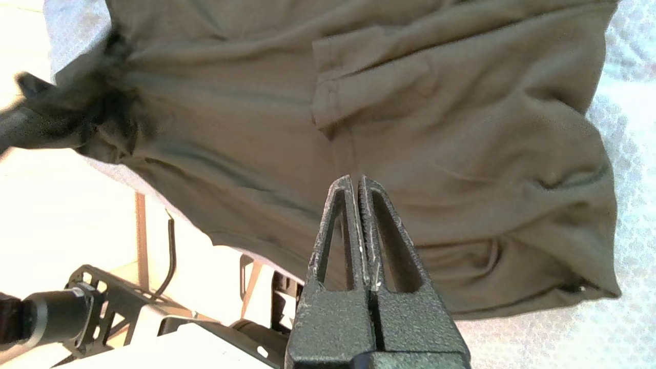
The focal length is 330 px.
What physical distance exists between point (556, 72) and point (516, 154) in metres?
0.04

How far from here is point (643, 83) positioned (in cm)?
17.1

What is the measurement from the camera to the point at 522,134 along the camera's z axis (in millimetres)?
171

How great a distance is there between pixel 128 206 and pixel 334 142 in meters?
1.48

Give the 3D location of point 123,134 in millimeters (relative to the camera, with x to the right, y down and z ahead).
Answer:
(-220, -60, 362)

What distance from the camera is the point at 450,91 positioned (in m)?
0.19

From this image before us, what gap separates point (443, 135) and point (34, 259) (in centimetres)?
154.1

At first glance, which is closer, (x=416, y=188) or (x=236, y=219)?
(x=416, y=188)

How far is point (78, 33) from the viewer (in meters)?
0.40

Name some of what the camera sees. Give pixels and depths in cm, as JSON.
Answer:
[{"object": "garment", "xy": [410, 102], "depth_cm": 21.0}]

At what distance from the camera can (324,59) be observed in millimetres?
230

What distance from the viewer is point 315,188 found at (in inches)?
10.84

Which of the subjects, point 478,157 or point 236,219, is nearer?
point 478,157

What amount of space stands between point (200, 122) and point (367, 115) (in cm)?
17.8

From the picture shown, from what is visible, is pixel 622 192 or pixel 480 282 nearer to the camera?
pixel 622 192

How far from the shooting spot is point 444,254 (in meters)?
0.23

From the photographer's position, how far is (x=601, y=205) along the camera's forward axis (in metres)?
0.17

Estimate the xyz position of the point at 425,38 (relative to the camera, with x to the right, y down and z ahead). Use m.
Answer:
(0.060, -0.089, 0.192)
